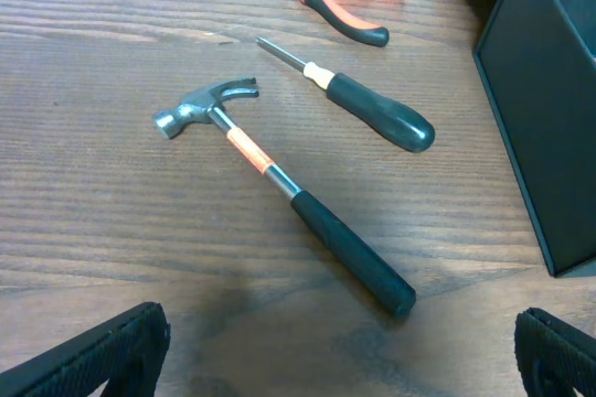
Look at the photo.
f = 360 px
With respect to the gripper, is the black-handled screwdriver @ <398, 122> located on the left or on the right? Format: JSON
Answer: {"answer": "right"}
Does the end effector need a leftward or rightward shift to align with the hammer? Format: JSON
Answer: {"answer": "left"}
How far from the tips of my gripper is the red-and-black handle @ <366, 32>? Answer in mm. Format: JSON
Answer: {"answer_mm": 233}
Tell me how far into the scene the black-handled screwdriver @ <398, 122> sits, measured from the camera. Answer in mm. Format: JSON
Answer: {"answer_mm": 217}
Say whether I should move up or down, in my camera's view, to point at the black-handled screwdriver @ <398, 122>. Format: JSON
Answer: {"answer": "up"}
